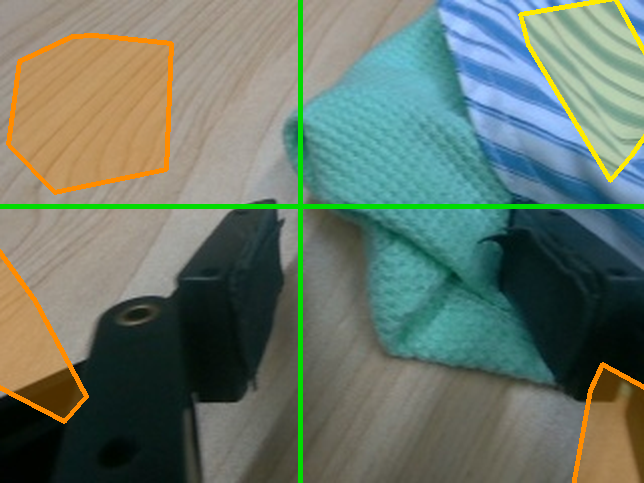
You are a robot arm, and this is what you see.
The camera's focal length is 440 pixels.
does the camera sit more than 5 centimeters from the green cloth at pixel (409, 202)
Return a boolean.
true
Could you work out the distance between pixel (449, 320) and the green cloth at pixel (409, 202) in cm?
Looks like 2.6 centimeters.
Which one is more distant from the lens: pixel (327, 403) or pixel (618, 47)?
Pixel (618, 47) is the farther one.
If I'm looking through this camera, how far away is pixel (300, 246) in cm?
11.5 centimeters.
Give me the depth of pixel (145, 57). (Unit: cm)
Estimated at 15.0 centimeters.
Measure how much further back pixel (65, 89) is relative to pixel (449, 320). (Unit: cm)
Looks like 5.8 centimeters.
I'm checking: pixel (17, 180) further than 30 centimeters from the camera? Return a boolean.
false
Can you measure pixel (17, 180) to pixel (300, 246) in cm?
Around 8.3 centimeters.
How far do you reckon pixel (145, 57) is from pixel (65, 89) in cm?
Estimated: 2.7 centimeters.
